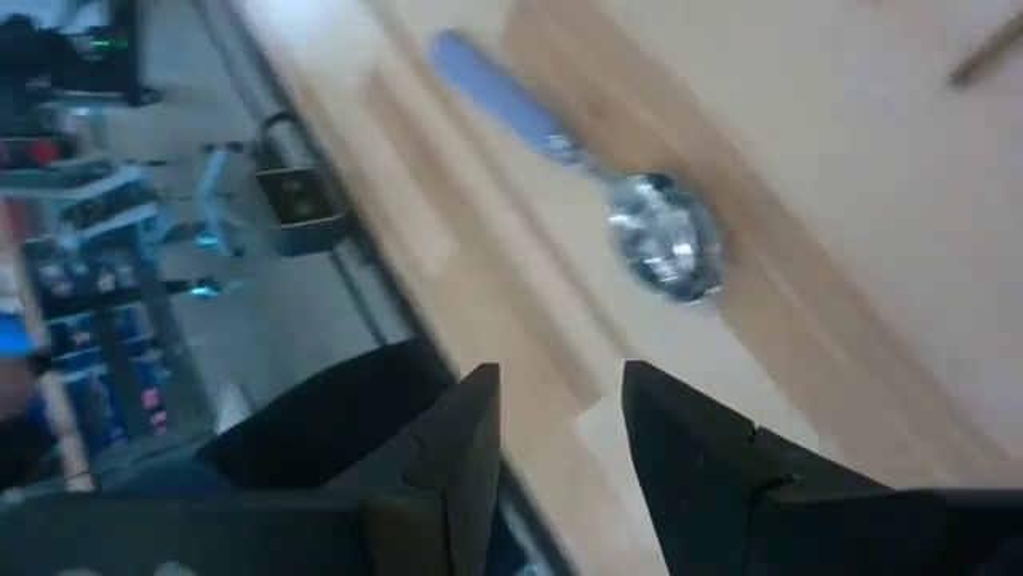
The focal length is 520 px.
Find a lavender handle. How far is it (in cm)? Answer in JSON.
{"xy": [464, 64], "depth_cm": 21.9}
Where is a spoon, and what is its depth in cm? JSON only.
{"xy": [662, 226], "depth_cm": 16.1}
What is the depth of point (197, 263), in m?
2.943
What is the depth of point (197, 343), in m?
2.847
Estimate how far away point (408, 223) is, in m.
0.282
